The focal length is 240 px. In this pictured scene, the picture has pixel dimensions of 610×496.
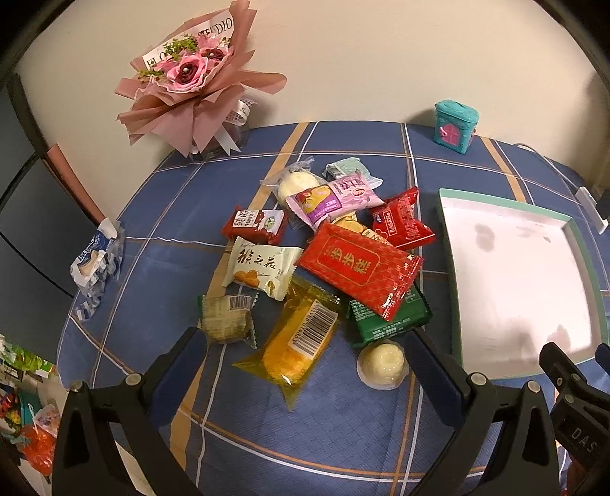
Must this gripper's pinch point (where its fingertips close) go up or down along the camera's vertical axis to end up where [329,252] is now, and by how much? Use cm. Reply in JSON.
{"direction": "up", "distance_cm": 4.4}

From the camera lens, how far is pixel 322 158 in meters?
0.376

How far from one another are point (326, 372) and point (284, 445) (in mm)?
81

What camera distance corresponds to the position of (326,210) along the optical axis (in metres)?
0.248

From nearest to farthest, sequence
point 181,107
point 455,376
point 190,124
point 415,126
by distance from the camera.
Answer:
point 455,376, point 181,107, point 190,124, point 415,126

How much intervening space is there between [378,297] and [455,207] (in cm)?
19.1

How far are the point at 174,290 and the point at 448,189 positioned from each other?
0.383m

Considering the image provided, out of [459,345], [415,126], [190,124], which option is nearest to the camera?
[459,345]

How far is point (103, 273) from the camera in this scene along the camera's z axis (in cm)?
30.7

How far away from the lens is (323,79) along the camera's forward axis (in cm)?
38.6

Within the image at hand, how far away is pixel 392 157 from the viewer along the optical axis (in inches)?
13.67

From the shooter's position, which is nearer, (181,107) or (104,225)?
(181,107)

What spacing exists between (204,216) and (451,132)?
463 millimetres

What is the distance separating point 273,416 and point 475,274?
0.257 metres

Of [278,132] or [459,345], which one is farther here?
[278,132]

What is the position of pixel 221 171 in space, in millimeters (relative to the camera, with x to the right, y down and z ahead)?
(-165, -182, 422)

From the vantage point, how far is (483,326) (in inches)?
7.10

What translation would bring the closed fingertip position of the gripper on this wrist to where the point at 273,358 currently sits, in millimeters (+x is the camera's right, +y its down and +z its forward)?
(-24, 42, 45)

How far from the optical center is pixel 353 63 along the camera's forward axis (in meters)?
0.342

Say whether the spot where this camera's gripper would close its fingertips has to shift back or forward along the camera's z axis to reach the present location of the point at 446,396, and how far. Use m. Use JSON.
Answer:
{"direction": "back", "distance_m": 0.068}

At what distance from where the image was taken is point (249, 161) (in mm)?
417

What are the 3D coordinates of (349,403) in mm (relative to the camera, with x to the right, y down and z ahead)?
(40, 124, 176)

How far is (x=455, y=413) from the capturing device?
0.180 feet

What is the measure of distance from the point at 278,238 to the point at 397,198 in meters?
0.148

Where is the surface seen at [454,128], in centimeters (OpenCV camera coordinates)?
(27.0, -24.1, 30.4)

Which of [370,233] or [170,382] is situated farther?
[370,233]

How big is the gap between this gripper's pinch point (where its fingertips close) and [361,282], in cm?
8.4
